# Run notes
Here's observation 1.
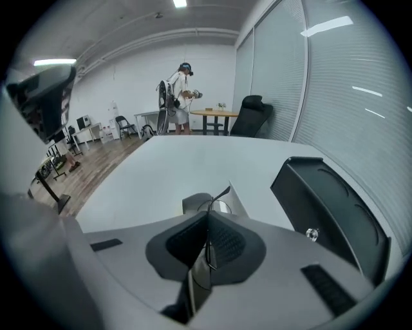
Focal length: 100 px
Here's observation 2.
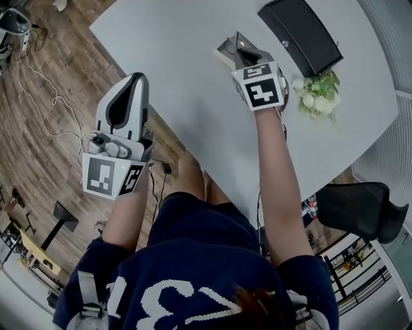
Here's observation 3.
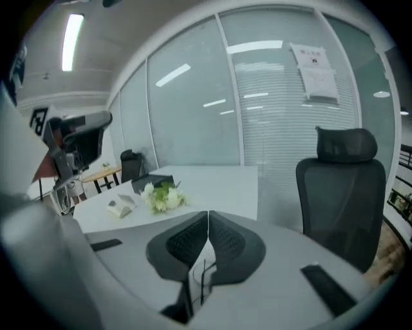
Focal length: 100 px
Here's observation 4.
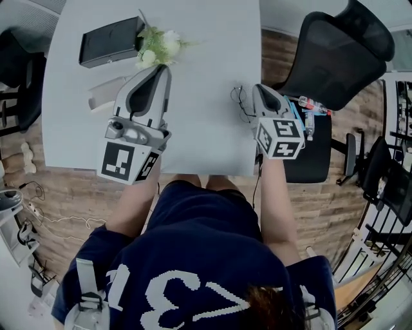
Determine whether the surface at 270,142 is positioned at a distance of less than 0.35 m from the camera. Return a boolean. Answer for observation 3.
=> False
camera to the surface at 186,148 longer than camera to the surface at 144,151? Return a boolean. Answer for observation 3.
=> False
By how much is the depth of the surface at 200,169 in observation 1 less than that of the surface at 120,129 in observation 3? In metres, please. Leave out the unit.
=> 1.394
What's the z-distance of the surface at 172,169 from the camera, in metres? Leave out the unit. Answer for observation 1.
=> 0.240
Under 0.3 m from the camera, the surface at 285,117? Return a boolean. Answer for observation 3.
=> False
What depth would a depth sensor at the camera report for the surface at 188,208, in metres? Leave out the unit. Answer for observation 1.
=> 0.144
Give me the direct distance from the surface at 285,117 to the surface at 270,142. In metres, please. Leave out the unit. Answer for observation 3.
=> 0.222
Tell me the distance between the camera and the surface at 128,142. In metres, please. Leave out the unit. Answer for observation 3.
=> 1.564
